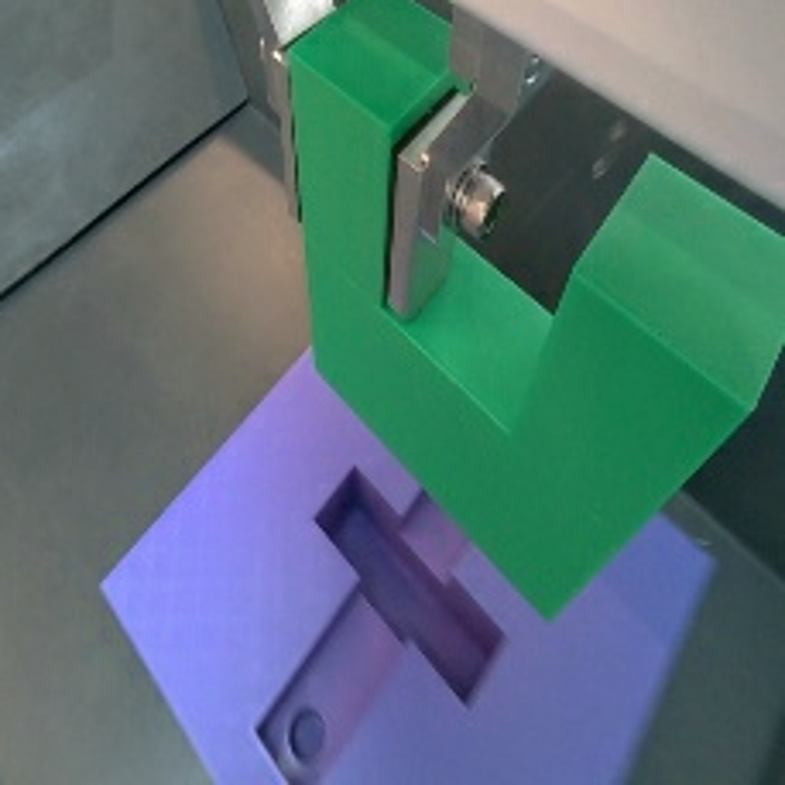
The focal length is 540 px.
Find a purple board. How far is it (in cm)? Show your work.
Position in the image: (306, 611)
Edges: (159, 522), (639, 741)
Span in the image = √((639 - 159)² + (741 - 522)²) = 528 px
True span ≈ 25.2 cm
Distance = focal length × true span / span in the image = 540 × 25.2 / 528 = 25.8 cm
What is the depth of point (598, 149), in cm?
31.6
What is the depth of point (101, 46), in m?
0.47
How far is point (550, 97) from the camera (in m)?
0.33
